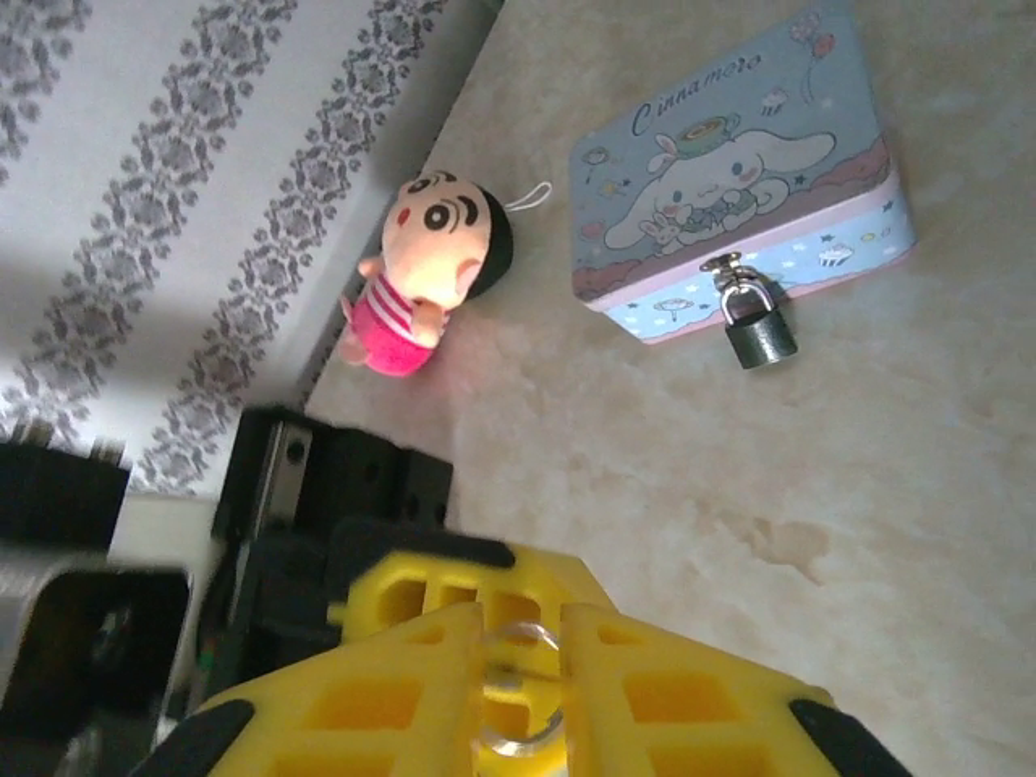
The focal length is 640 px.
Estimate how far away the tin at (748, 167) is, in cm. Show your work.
Real size ≈ 17.2 cm
Opposite edges: (572, 227), (881, 123)
Size in the image = √((881 − 572)² + (227 − 123)²) = 326 px
Distance from the camera = focal length × real size ÷ size in the image = 640 × 17.2 ÷ 326 = 33.8 cm
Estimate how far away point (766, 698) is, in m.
0.064
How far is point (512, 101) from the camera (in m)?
0.625
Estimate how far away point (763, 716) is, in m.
0.061
